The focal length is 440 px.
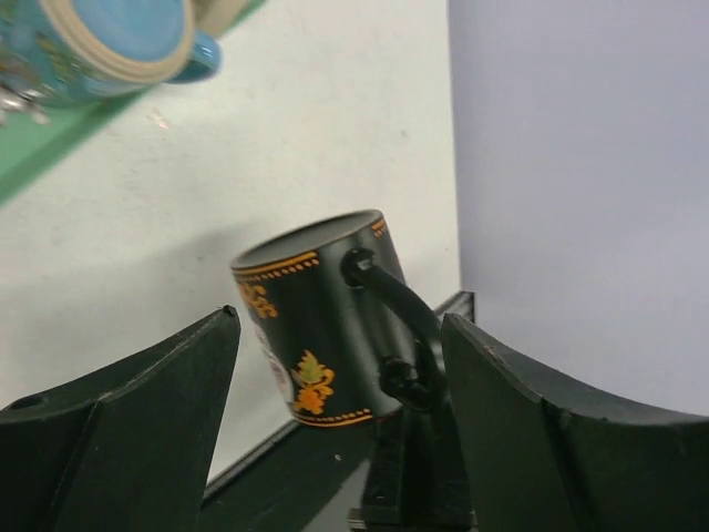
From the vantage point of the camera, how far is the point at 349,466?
62.6cm

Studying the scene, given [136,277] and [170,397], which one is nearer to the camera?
[170,397]

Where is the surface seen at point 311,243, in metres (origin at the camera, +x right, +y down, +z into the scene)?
(-0.023, -0.016, 0.248)

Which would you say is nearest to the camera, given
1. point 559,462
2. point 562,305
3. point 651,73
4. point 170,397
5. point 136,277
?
point 559,462

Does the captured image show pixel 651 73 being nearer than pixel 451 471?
No

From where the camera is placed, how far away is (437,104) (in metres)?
0.747

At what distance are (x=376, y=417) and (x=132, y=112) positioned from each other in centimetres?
29.9

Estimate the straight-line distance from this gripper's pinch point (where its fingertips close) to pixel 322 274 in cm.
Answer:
8.4

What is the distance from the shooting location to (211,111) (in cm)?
40.1

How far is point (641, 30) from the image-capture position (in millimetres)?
636

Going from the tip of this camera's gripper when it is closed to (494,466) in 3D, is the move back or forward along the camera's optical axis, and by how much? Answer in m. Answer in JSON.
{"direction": "back", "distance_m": 0.056}

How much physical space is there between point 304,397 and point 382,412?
47mm

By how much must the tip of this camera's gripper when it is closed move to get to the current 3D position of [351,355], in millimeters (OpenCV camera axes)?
(5, 30, 94)

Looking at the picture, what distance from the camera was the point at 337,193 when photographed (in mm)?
555

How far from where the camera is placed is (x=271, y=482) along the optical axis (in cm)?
50.5

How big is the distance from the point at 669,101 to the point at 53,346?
0.822m

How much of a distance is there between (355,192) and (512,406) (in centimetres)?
52.0

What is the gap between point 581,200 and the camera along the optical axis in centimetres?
75.2

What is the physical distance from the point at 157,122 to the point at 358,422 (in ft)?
0.955

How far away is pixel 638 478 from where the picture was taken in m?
0.051

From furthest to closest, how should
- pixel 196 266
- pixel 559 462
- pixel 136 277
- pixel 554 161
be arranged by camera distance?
pixel 554 161 → pixel 196 266 → pixel 136 277 → pixel 559 462

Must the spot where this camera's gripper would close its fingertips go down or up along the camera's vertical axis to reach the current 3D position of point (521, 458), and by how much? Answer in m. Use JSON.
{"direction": "down", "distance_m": 0.017}

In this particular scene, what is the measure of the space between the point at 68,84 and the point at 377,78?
437 millimetres

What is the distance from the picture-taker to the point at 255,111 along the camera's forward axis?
0.442 metres

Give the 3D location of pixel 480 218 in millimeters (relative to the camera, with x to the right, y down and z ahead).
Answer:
(256, -104, 872)

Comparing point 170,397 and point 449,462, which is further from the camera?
point 449,462

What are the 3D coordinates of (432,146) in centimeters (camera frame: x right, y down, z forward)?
(13.8, -21.2, 74.5)
